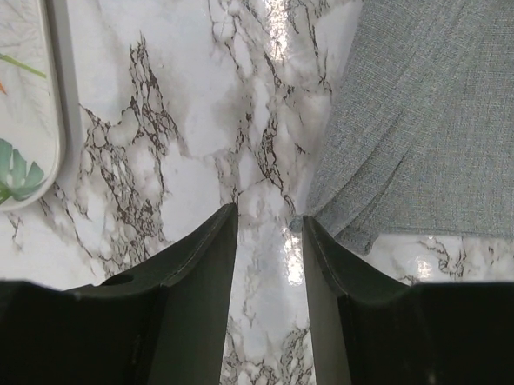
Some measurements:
Query: In order to align with the cloth at <439, 146>, should the arm translate left or right?
Result: right
Query: What distance separates the leaf-patterned tray at <31, 128> from the camera?
Result: 210 millimeters
Query: How far is the cloth at <439, 146> in front of your fingers, counting only the gripper's forward direction?
Result: 58 millimeters
